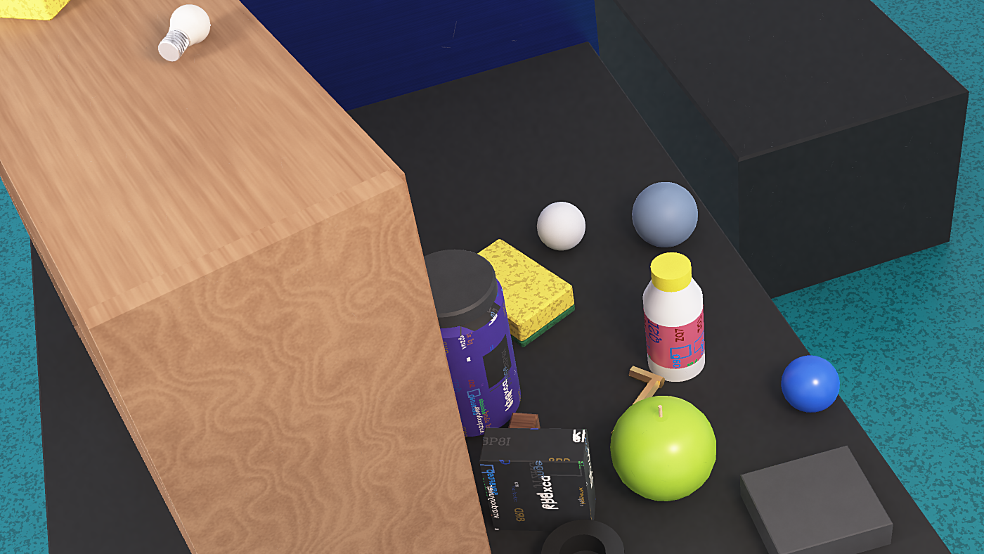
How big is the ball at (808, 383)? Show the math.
Actual size ~ 4.2 cm
Edge pixels: (781, 383), (839, 383)
Size in the image = 839 - 781 = 58 px
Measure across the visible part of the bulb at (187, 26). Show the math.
Actual size ~ 3.8 cm
Edge pixels: (160, 54), (204, 10)
Size in the image = sqrt((204 - 160)**2 + (54 - 10)**2) = 62 px
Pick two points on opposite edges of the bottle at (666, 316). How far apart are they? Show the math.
Actual size ~ 4.4 cm
Edge pixels: (644, 318), (702, 315)
Size in the image = sqrt((702 - 644)**2 + (318 - 315)**2) = 58 px
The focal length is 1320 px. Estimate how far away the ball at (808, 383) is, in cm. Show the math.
Depth = focal length * actual size / size in the image = 1320 * 4.2 / 58 = 95.6 cm
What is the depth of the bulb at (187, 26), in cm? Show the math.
Depth = focal length * actual size / size in the image = 1320 * 3.8 / 62 = 80.9 cm
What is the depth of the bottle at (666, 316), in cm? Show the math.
Depth = focal length * actual size / size in the image = 1320 * 4.4 / 58 = 100.1 cm
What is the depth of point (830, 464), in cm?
93.0
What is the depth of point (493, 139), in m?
1.307
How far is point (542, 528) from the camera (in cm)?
94.8
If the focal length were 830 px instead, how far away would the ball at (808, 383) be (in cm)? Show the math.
Depth = focal length * actual size / size in the image = 830 * 4.2 / 58 = 60.1 cm
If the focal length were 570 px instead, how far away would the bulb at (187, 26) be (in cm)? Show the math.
Depth = focal length * actual size / size in the image = 570 * 3.8 / 62 = 34.9 cm
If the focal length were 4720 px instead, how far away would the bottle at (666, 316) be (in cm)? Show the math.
Depth = focal length * actual size / size in the image = 4720 * 4.4 / 58 = 358.1 cm
